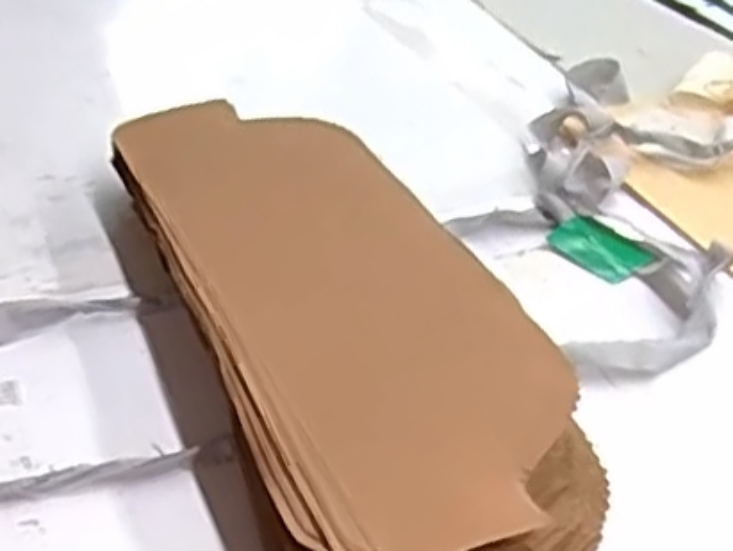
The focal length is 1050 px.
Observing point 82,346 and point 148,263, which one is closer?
point 82,346

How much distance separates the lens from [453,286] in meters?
0.557

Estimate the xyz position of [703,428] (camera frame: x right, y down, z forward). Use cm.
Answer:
(17.1, 7.8, 51.9)

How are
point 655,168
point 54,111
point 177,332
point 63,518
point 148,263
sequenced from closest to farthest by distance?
point 63,518, point 177,332, point 148,263, point 655,168, point 54,111

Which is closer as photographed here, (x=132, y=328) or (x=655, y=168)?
(x=132, y=328)

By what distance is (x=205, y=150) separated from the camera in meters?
0.688

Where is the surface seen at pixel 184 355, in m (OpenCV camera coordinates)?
(-0.093, 0.042, 0.552)

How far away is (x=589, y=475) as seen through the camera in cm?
47.7

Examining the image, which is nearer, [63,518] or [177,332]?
[63,518]

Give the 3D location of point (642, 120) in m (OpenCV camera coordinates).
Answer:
(0.214, -0.120, 0.796)

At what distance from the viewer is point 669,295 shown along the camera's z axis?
0.605 metres

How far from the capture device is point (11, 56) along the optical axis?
112.9 cm

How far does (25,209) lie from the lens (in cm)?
69.4

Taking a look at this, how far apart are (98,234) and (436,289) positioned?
24.2cm

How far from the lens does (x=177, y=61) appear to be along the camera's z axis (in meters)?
1.281

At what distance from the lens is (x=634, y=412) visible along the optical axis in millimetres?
529

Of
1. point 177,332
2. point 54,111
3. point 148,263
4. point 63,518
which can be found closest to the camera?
point 63,518

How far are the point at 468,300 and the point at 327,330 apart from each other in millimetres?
86

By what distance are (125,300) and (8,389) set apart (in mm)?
83

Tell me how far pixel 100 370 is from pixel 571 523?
25.7 centimetres

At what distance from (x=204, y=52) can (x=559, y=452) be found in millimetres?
940

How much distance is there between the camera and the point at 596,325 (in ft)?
1.936

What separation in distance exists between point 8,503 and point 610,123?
0.481 m
